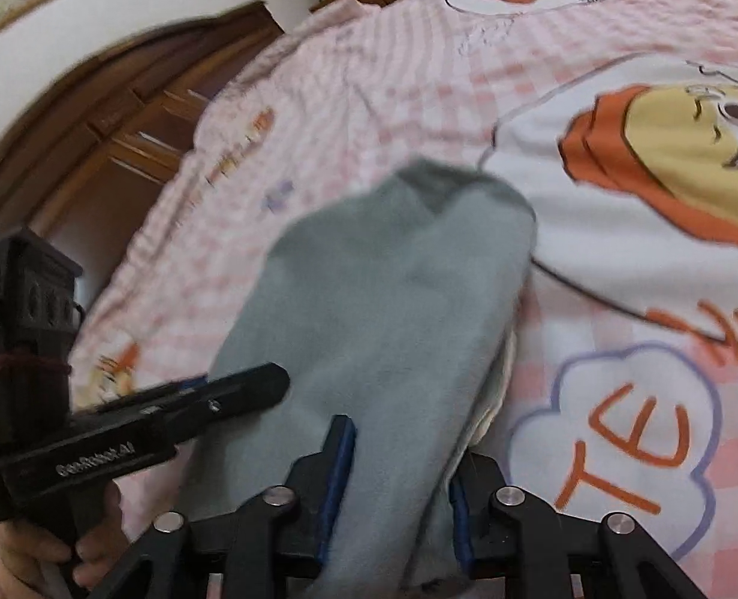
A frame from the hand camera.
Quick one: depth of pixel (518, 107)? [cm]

about 23.8 centimetres

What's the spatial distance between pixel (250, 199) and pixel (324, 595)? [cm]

about 46.3 centimetres

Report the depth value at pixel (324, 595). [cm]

about 6.5 centimetres

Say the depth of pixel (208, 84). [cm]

about 99.6 centimetres

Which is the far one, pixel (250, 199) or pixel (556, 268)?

pixel (250, 199)

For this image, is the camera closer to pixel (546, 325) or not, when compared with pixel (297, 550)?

no

